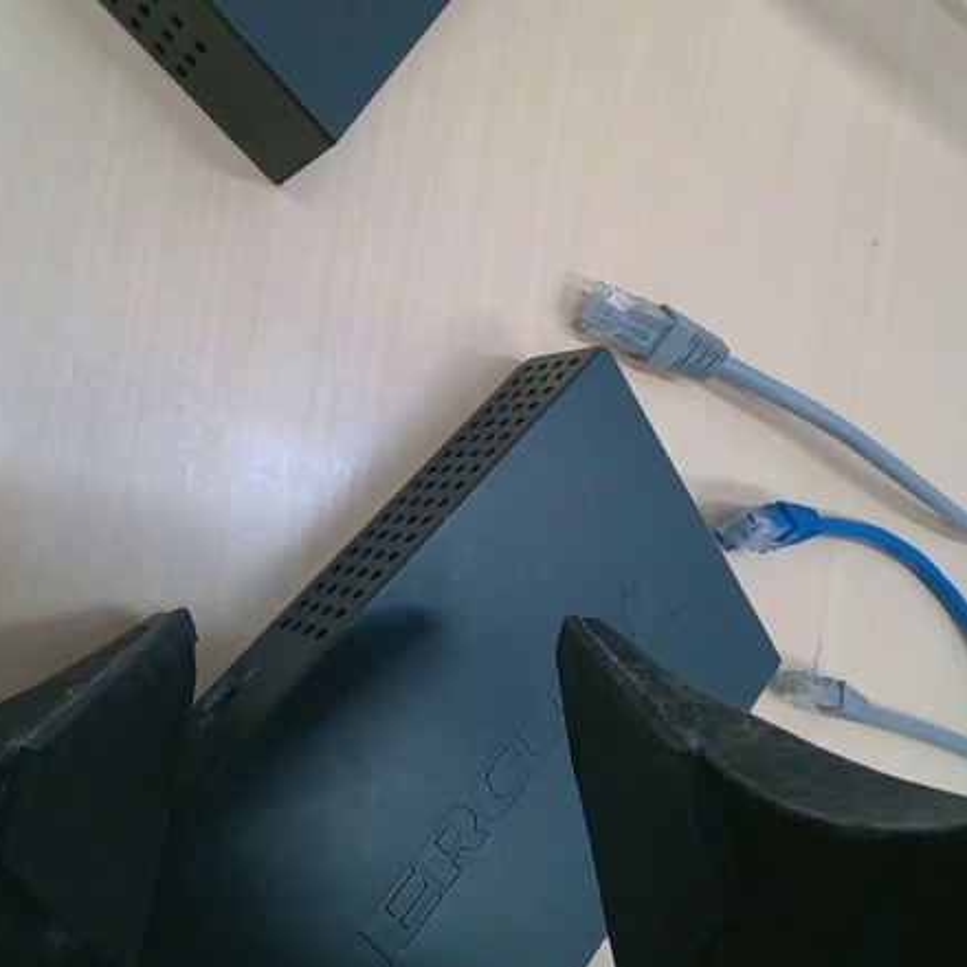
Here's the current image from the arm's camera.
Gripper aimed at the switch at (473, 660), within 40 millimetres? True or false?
true
